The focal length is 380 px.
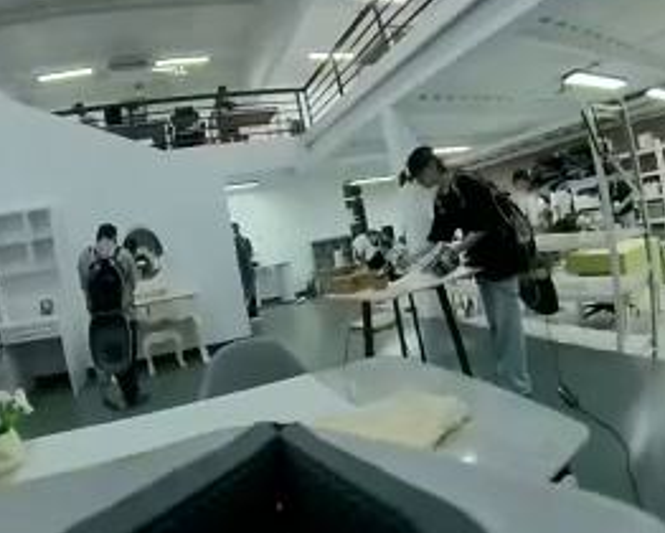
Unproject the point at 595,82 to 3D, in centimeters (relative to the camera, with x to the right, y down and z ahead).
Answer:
(305.3, -200.6, 371.6)

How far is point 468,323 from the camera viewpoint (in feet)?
12.837

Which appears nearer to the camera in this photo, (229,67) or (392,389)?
(392,389)

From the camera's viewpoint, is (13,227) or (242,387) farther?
(13,227)

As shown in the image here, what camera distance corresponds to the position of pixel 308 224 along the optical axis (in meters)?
6.175

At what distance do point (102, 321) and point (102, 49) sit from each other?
20.960 ft

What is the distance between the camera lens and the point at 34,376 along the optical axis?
3.241 meters

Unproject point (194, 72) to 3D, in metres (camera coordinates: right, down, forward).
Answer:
(-2.811, -4.051, 6.990)

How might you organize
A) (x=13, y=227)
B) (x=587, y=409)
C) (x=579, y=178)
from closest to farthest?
(x=587, y=409), (x=579, y=178), (x=13, y=227)

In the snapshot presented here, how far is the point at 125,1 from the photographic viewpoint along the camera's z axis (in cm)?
502.3

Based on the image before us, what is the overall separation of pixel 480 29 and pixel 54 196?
14.108 feet

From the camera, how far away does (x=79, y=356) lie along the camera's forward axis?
10.931ft

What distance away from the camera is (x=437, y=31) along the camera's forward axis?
291.0cm

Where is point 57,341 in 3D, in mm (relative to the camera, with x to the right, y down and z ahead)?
(-2824, 835, 3337)

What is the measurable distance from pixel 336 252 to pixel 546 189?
3.971 m

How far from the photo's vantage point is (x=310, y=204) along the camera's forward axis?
242.91 inches

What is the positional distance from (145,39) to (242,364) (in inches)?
296.38

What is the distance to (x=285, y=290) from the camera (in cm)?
602.8

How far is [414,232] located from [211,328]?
2.421 metres

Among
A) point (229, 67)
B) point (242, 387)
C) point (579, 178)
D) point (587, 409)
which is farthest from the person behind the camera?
point (229, 67)

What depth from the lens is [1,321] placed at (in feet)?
9.819

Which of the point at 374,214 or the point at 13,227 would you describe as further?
the point at 374,214

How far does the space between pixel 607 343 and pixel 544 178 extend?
1.297 m
